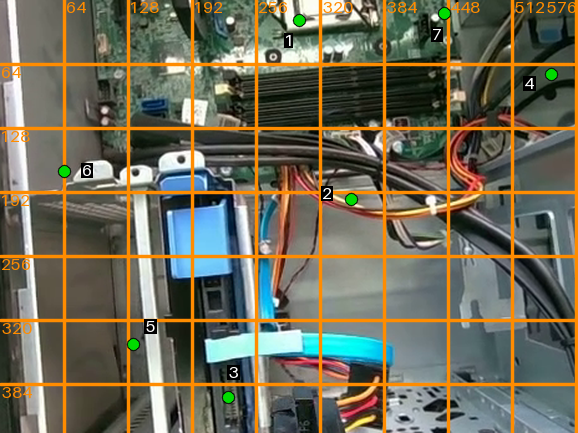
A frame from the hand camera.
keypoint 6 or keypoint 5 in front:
keypoint 6
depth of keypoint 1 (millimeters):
334
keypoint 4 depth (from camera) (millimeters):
351
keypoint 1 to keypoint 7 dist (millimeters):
100
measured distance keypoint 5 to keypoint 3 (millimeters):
166
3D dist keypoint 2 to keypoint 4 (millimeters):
166
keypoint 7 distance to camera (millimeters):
342
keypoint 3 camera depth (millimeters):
189
